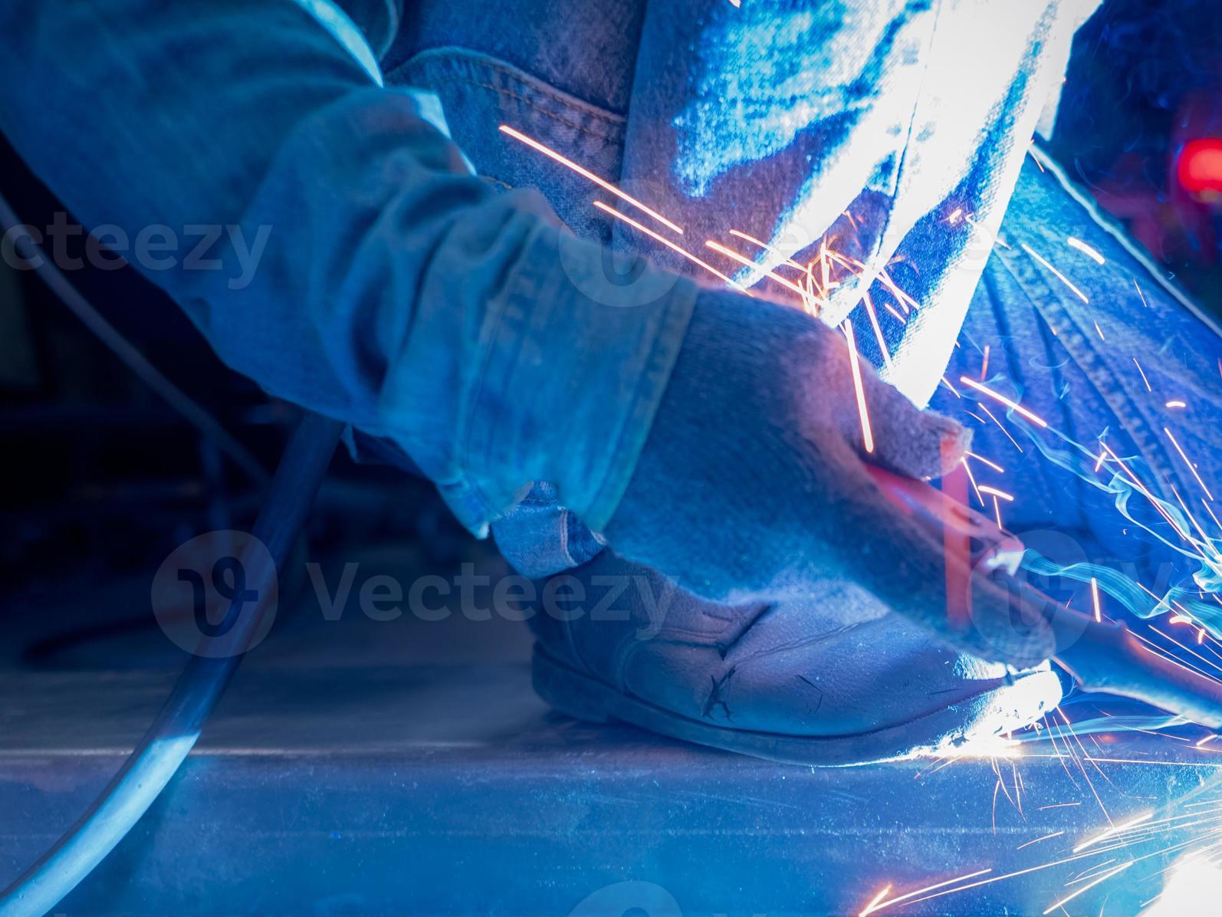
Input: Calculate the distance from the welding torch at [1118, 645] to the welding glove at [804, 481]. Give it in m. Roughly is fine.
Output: Estimated: 0.18 meters.
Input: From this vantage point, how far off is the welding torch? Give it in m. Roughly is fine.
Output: About 0.66 meters.
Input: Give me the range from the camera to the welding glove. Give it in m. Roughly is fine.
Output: Approximately 0.58 meters.
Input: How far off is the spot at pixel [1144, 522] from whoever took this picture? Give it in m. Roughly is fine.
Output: Close to 1.04 meters.
